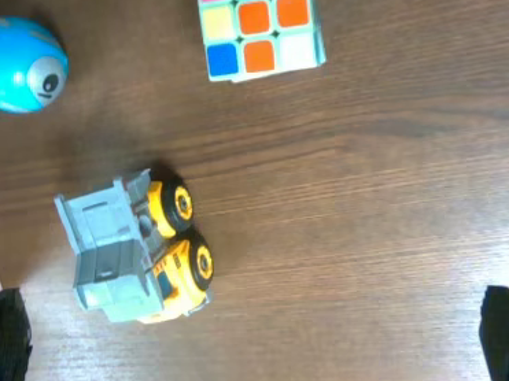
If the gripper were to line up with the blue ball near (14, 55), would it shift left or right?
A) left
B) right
A) left
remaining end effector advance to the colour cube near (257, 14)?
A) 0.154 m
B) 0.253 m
A) 0.154 m
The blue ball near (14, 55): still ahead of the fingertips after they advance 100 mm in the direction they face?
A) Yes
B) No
A) Yes
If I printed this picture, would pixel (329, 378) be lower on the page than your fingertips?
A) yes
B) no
A) yes
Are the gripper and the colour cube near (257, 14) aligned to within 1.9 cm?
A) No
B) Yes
A) No
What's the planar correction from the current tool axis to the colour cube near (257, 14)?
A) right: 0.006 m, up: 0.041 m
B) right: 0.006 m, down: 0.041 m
A) right: 0.006 m, up: 0.041 m
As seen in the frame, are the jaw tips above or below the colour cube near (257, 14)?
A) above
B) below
B) below
